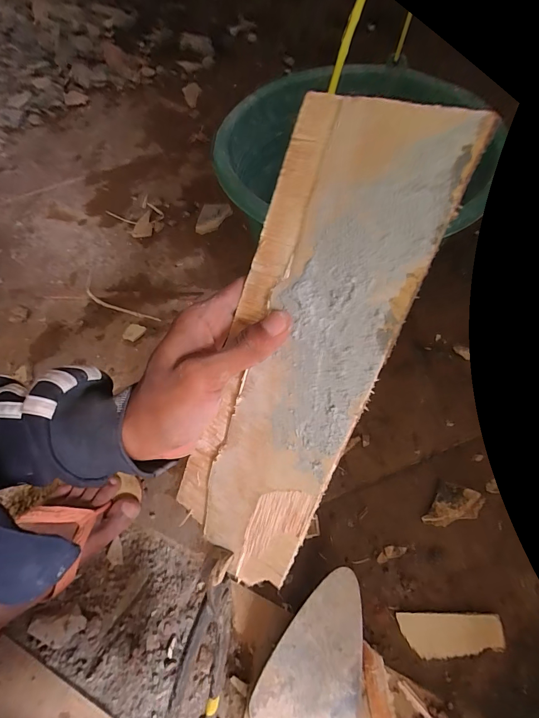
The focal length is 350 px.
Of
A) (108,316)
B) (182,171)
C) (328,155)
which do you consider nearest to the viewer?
(328,155)

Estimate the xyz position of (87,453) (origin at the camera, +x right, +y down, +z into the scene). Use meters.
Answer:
(-0.105, 0.055, 0.200)

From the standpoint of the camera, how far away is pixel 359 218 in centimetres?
16.6

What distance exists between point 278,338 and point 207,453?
0.307 ft

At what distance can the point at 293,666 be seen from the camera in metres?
0.31

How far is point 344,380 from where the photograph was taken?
178 mm

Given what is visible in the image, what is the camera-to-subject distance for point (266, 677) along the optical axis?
1.022 feet

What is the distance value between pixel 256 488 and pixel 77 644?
1.112ft

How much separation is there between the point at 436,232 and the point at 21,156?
1.01 metres

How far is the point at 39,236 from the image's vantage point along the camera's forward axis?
672mm

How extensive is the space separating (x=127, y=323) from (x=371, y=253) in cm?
48.7

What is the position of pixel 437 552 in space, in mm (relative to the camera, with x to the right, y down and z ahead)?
(177, 204, 366)

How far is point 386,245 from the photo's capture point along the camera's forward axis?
16.3cm

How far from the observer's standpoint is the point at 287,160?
18.1 centimetres

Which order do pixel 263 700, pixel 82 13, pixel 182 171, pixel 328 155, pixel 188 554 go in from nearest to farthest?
pixel 328 155 → pixel 263 700 → pixel 188 554 → pixel 182 171 → pixel 82 13

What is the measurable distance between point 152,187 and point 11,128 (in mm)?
501

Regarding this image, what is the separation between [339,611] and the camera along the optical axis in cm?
31.6

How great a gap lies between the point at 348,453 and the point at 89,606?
33.4 cm

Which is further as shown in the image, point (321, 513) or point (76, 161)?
point (76, 161)

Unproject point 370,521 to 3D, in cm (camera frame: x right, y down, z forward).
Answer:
(11.2, 18.0, 38.6)

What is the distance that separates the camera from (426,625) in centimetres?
33.8

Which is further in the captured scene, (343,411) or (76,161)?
(76,161)
